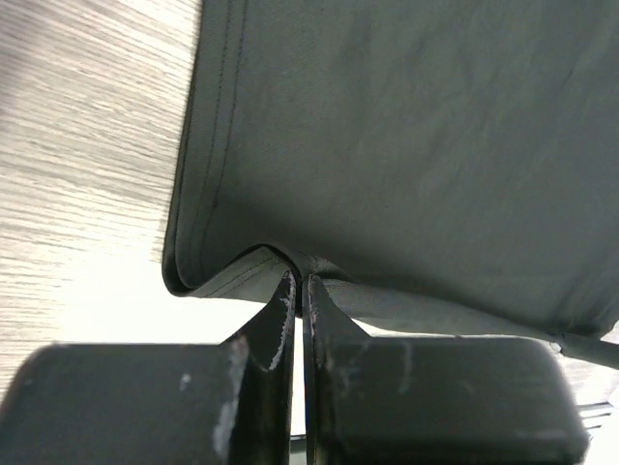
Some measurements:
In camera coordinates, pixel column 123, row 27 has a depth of 141 millimeters.
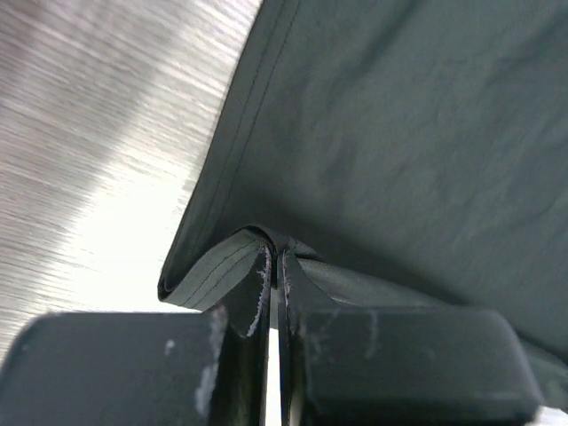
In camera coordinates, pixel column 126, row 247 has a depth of 192 millimeters.
